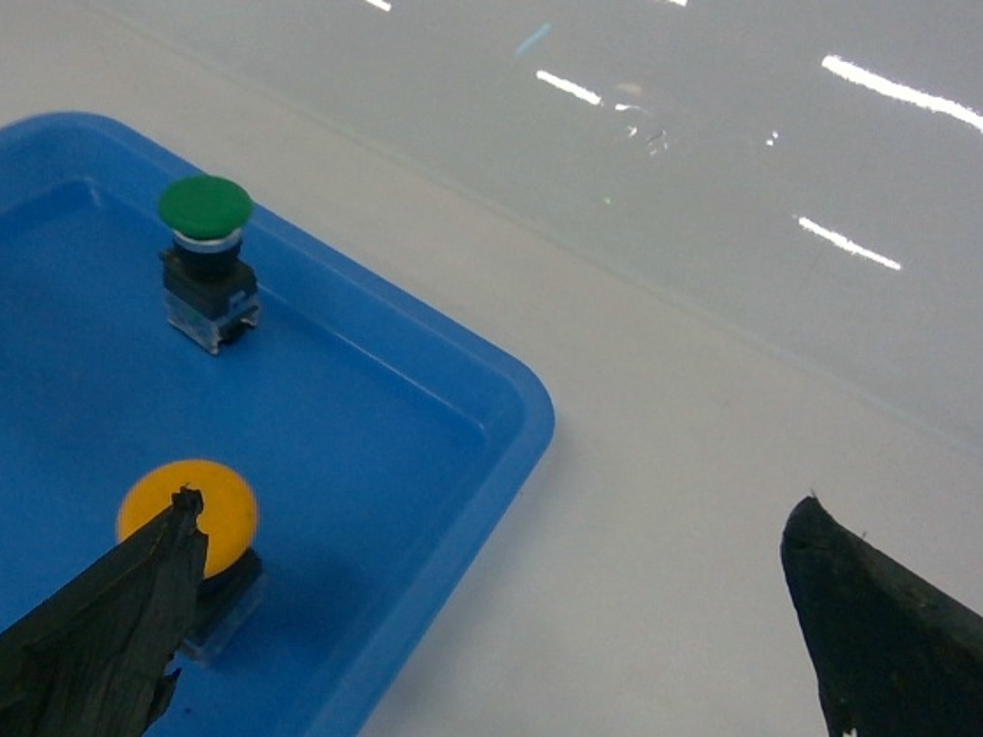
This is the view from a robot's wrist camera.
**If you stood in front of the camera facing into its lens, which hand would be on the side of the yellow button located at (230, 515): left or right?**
right

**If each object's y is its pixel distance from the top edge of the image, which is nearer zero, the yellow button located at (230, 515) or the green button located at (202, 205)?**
the green button

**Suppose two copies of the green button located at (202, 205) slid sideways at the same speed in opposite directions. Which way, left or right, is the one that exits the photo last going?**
right

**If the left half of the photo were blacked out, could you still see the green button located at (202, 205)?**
no

